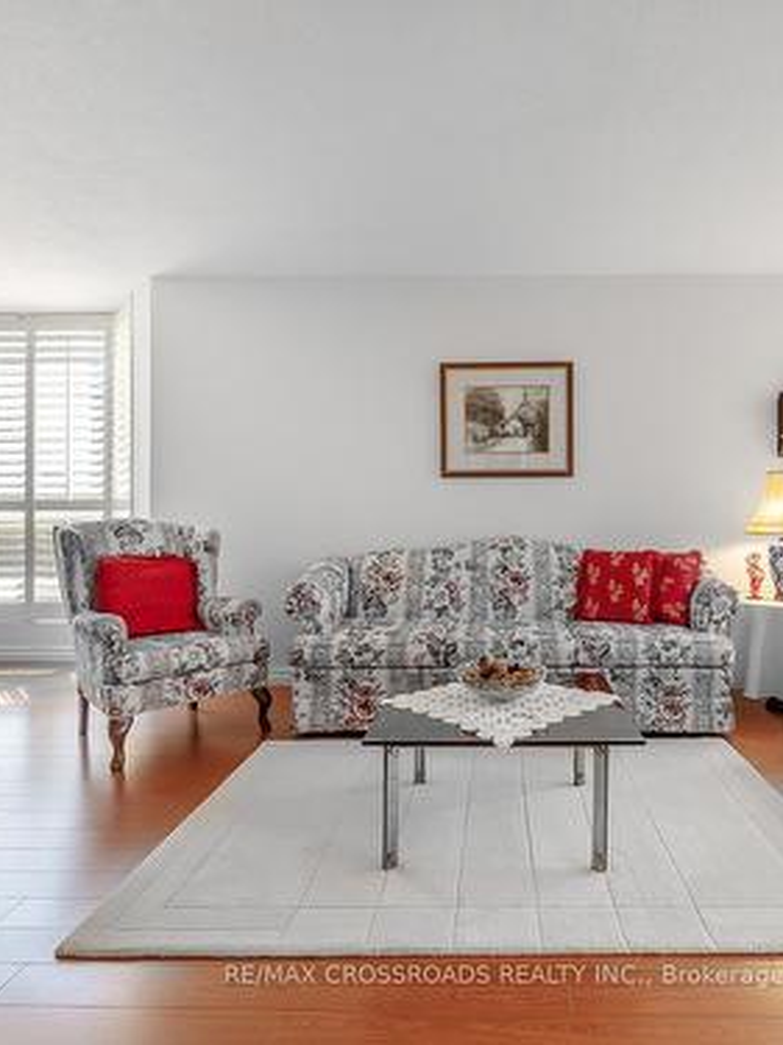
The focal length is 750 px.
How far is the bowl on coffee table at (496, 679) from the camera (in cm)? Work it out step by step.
Opposite edges: (463, 670), (541, 683)
Physical span ~ 27.7 cm
Span in pixels = sqrt((541 - 463)**2 + (683 - 670)**2) = 79 px
Depth = focal length * physical span / span in pixels = 750 * 27.7 / 79 = 263.0 cm
